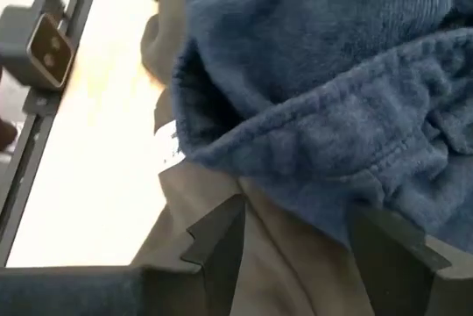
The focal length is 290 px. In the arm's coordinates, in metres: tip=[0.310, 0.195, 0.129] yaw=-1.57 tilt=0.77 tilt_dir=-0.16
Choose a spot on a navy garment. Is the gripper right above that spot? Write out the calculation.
Navy garment: at (341, 95)
Where the gripper would land: (298, 208)
Gap right in the image ~ 0.005 m
Gap up in the image ~ 0.026 m
Image right, in the arm's axes = (cos(yaw), sin(yaw)) = (cos(-1.57), sin(-1.57)) = (0.001, -1.000)
Image up, in the arm's axes = (-sin(yaw), cos(yaw)) = (1.000, 0.001)
Move = gap right * image right + gap up * image up = 0.005 * (0.001, -1.000) + 0.026 * (1.000, 0.001) = (0.026, -0.005) m
Goal = tip + move = (0.310, 0.195) + (0.026, -0.005) = (0.336, 0.190) m
Length of the move = sqrt(0.026**2 + (-0.005)**2) = 0.026 m
Lined up (within 0.02 m)? 0.026 >= 0.02, so no
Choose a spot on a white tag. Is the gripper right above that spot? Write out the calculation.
White tag: at (171, 156)
Where the gripper would land: (298, 208)
Gap right in the image ~ -0.062 m
Gap up in the image ~ 0.041 m
Image right, in the arm's axes = (cos(yaw), sin(yaw)) = (cos(-1.57), sin(-1.57)) = (0.001, -1.000)
Image up, in the arm's axes = (-sin(yaw), cos(yaw)) = (1.000, 0.001)
Move = gap right * image right + gap up * image up = -0.062 * (0.001, -1.000) + 0.041 * (1.000, 0.001) = (0.041, 0.062) m
Goal = tip + move = (0.310, 0.195) + (0.041, 0.062) = (0.351, 0.257) m
Length of the move = sqrt(0.041**2 + 0.062**2) = 0.074 m
Lined up (within 0.02 m)? 0.074 >= 0.02, so no
